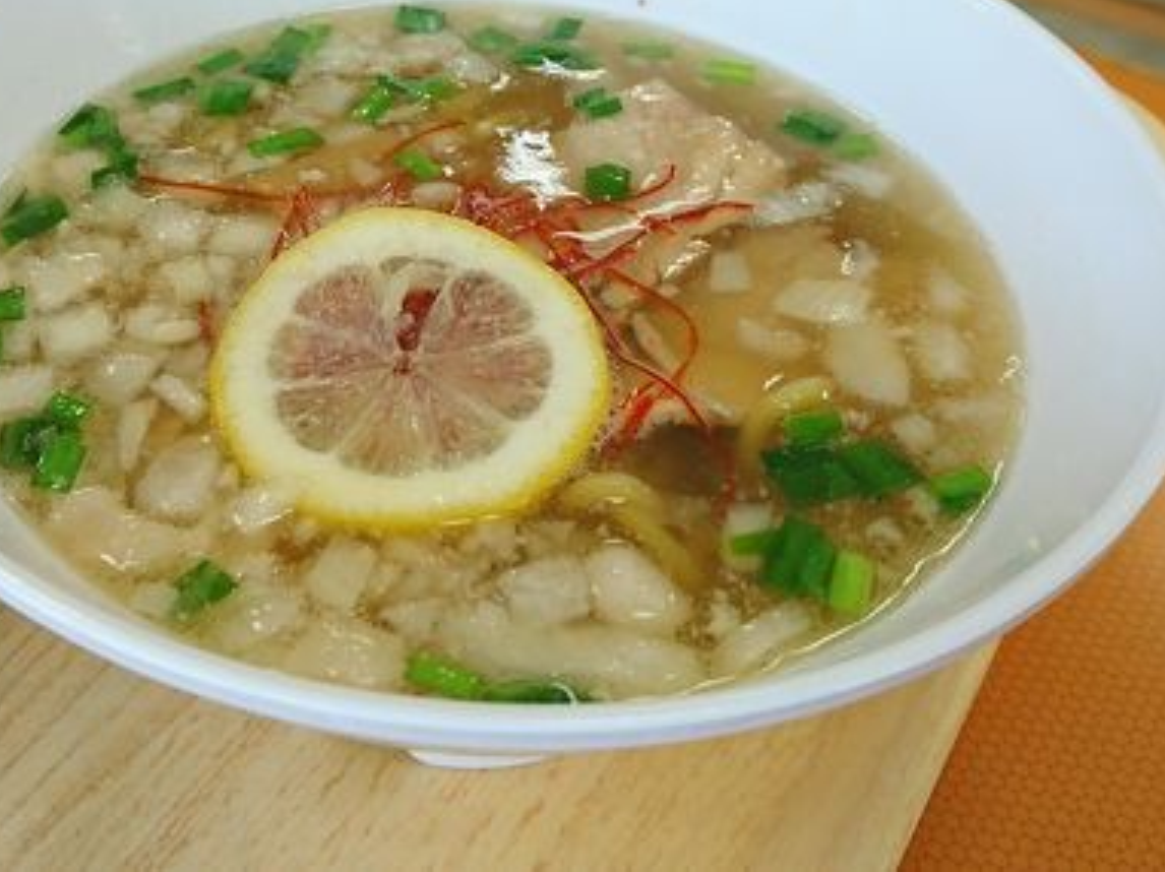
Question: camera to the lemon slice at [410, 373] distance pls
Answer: 0.32 metres.

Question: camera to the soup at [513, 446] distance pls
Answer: 0.31 metres.

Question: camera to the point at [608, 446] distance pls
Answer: 0.32 metres.

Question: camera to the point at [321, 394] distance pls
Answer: 0.32 metres.

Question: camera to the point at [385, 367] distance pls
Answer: 0.32 metres.

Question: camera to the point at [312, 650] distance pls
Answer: 0.29 metres.

